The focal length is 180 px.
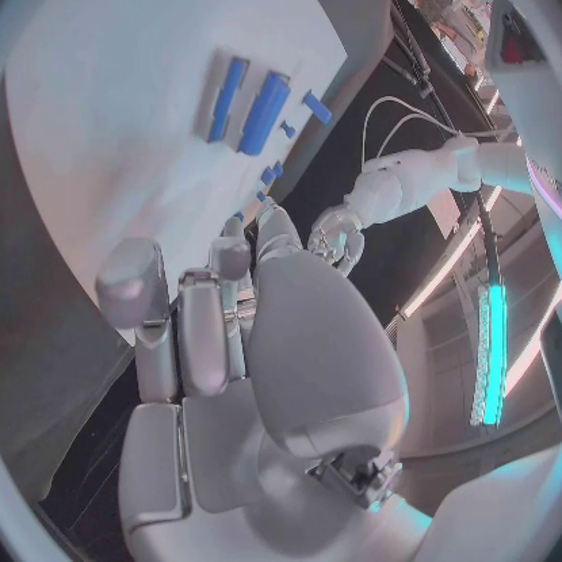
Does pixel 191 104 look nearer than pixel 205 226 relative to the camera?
Yes

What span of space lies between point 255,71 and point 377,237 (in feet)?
3.680

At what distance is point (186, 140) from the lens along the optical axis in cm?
10.7

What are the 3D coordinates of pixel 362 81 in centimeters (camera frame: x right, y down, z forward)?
(27.7, -52.4, 42.8)

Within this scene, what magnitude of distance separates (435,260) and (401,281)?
11.20 inches

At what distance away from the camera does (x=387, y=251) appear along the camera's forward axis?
103.3 cm

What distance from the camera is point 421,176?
30.5 cm

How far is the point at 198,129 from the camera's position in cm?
10.9

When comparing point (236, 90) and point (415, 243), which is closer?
point (236, 90)

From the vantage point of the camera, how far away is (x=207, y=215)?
23.3 cm

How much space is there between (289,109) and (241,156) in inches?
3.26

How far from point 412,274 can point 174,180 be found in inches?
51.95

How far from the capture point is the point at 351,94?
44.1cm

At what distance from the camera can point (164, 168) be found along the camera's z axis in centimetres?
10.7

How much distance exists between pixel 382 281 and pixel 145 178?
1.244 metres

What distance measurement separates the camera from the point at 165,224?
0.507 ft

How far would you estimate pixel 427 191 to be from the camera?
31.9 cm

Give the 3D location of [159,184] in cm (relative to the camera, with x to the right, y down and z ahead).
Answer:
(-9.3, -5.8, 11.3)

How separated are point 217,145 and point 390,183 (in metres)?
0.338

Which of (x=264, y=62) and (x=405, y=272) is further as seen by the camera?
(x=405, y=272)

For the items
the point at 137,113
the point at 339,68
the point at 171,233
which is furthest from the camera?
the point at 339,68

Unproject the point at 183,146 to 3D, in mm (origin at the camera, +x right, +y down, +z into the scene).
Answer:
(-72, -79, 109)

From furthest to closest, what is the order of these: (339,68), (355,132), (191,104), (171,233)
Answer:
(355,132) → (339,68) → (171,233) → (191,104)
